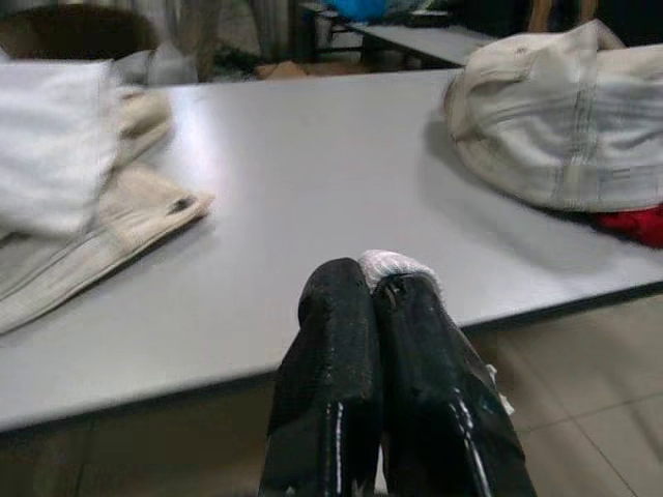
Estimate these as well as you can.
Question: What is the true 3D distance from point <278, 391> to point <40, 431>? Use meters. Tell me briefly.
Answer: Somewhere around 0.233 metres.

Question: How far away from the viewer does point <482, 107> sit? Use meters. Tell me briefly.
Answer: 0.404 metres.

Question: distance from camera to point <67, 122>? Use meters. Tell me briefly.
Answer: About 0.321 metres from the camera.

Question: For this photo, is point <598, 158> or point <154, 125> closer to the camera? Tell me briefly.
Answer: Closer: point <598, 158>

